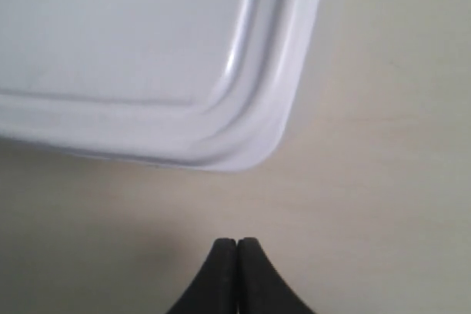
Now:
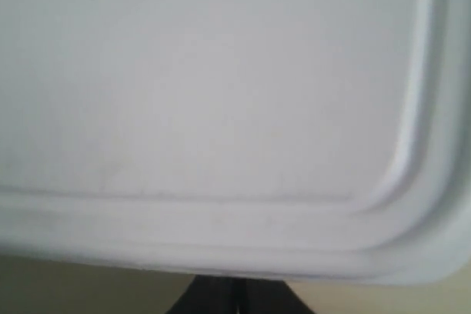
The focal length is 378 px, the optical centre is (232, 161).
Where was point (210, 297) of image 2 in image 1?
on the gripper
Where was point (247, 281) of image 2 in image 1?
on the gripper
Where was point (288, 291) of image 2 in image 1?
on the gripper
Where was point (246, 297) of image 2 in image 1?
on the gripper
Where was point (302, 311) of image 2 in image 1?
on the gripper
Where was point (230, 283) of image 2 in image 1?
on the gripper
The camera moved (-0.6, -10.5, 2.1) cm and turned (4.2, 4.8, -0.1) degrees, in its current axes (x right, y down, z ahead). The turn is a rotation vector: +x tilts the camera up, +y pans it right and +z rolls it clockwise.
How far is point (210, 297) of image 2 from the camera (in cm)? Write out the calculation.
Match in image 1: it moves with the camera, so can't triangulate
Depth by eye ~ 8.2 cm
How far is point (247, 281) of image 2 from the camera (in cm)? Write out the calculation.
Match in image 1: it moves with the camera, so can't triangulate
Depth by eye ~ 9.3 cm
